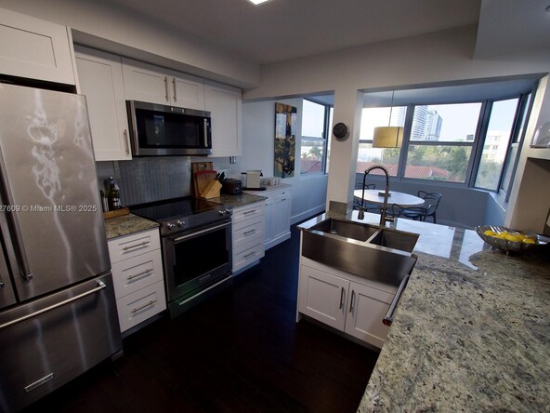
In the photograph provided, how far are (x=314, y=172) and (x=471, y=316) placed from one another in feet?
15.7

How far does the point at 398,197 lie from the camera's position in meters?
3.91

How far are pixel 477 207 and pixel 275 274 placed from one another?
4.05 m

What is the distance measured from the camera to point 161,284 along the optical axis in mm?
2121

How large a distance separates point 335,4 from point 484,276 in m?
1.88

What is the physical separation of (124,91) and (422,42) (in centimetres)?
248

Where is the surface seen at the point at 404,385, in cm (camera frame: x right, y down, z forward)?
(36, 50, 70)

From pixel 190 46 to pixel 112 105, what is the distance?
2.84ft

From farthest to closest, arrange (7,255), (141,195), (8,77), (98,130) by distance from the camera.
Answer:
1. (141,195)
2. (98,130)
3. (8,77)
4. (7,255)

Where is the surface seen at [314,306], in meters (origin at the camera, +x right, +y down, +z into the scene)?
(0.33, 0.83, 2.09)

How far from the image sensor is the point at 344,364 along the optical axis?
71.3 inches

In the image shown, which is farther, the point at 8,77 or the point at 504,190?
the point at 504,190

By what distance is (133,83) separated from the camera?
2137 mm

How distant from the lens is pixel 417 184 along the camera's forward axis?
17.2ft

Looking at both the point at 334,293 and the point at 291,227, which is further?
the point at 291,227

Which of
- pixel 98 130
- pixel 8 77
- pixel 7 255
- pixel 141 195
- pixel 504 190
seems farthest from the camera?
pixel 504 190

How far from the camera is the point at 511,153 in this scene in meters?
3.75

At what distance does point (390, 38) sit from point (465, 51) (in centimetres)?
58

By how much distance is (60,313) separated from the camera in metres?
1.46

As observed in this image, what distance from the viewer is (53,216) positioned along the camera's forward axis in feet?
4.47

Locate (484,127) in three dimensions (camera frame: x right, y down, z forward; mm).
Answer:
(3759, -1406, 4537)

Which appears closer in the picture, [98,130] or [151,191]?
[98,130]

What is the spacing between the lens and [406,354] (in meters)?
0.81
